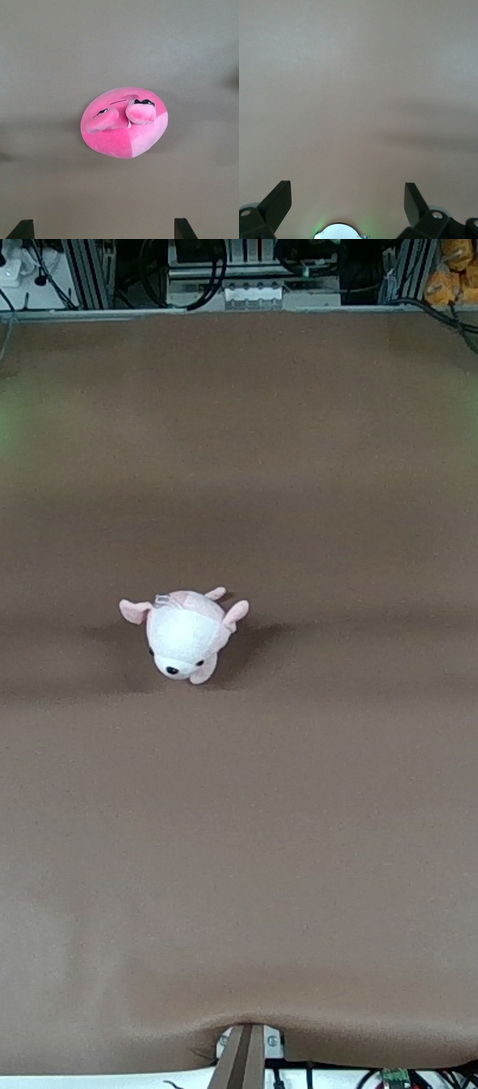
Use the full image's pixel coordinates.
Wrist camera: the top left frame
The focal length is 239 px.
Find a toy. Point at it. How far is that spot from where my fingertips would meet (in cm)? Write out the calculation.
Where the fingertips would meet: at (104, 223), depth ~ 16.4 cm
Toy: at (125, 122), depth ~ 42.9 cm
Forward = object depth - fingertip depth = 42.9 - 16.4 = 26.5 cm
Right of the fingertips ~ 2.0 cm
Down from the fingertips ~ -8.5 cm
Distance = sqrt(forward**2 + right**2 + down**2) = sqrt(26.5**2 + 2.0**2 + (-8.5)**2) = 27.9 cm
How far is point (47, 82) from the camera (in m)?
0.578
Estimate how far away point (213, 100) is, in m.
0.564
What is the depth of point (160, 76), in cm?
56.0
